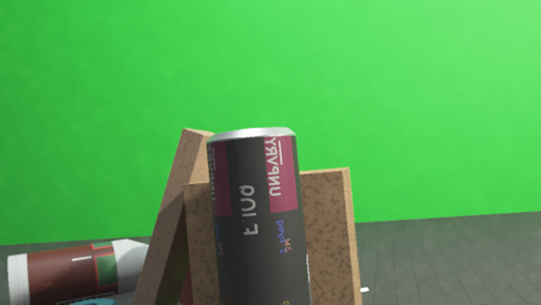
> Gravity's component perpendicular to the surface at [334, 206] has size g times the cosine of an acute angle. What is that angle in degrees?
90°.
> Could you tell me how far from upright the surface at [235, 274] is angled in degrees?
0°.
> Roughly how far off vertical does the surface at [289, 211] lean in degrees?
0°.
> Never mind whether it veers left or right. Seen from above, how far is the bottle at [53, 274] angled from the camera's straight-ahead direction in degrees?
65°.
